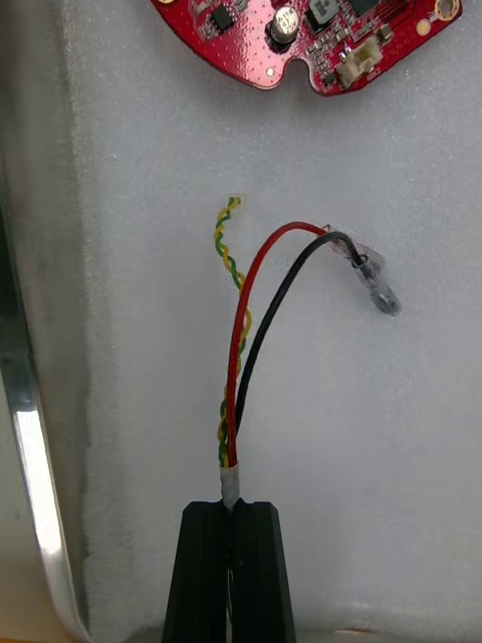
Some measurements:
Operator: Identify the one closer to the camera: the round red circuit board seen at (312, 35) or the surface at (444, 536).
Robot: The closer one is the round red circuit board seen at (312, 35).
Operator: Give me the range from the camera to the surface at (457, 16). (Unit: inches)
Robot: I'd say 3.8in.
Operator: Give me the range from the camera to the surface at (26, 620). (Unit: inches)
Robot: Approximately 8.2in.
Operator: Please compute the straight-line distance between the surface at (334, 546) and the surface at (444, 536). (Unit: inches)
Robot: Roughly 1.7in in a straight line.
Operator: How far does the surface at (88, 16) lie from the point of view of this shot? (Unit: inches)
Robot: I'd estimate 4.3in.
